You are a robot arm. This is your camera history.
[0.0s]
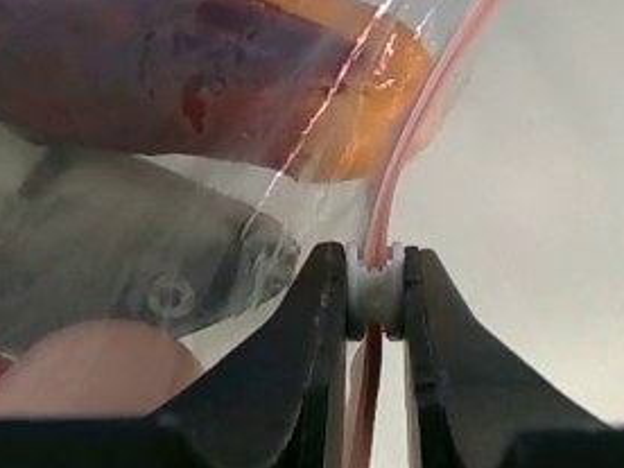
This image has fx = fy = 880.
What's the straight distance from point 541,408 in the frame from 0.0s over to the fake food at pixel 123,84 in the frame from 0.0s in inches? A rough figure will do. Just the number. 6
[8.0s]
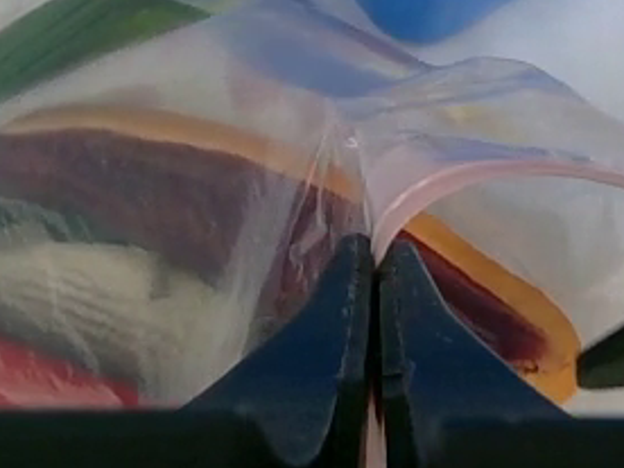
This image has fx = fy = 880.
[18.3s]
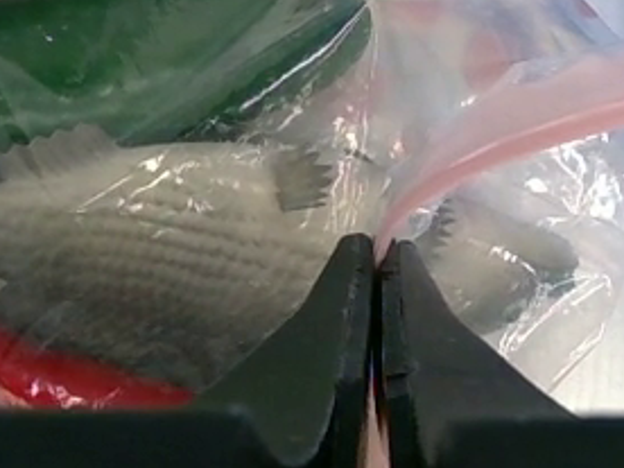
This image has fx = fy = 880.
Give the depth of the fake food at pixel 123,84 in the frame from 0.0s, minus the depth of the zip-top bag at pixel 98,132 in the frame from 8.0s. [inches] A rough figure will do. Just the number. -5
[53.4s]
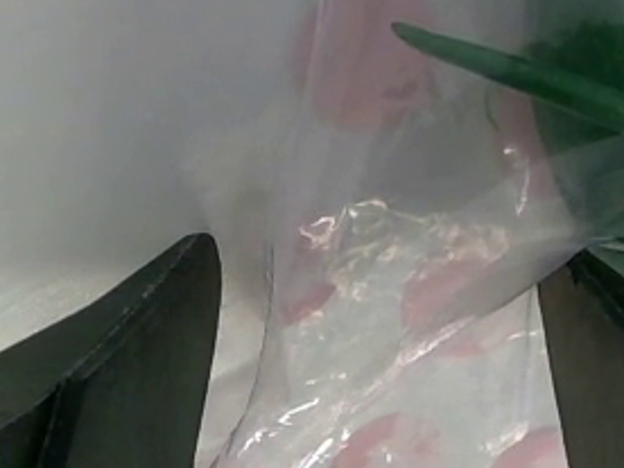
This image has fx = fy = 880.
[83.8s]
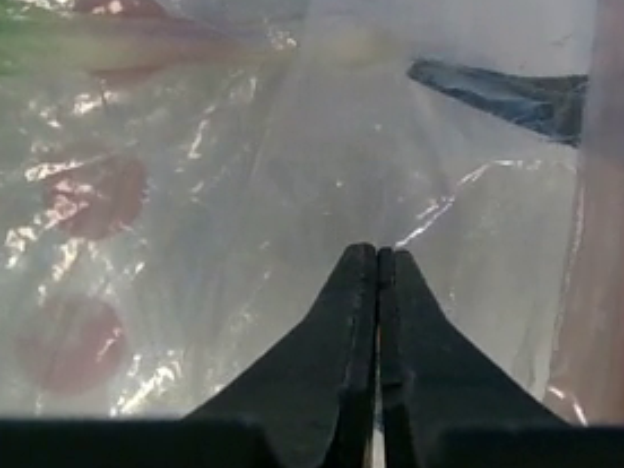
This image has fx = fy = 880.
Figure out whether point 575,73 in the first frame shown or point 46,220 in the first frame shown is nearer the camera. point 46,220 in the first frame shown
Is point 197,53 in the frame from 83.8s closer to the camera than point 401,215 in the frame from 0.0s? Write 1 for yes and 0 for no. 1
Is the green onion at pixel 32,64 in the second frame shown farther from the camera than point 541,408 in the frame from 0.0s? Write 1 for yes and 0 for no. 1
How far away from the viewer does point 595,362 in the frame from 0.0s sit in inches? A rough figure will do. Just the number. 14
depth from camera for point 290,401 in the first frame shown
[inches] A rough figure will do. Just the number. 3
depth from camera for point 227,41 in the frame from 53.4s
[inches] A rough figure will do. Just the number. 5
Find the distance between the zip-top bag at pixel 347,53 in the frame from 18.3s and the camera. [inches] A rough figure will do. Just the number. 9
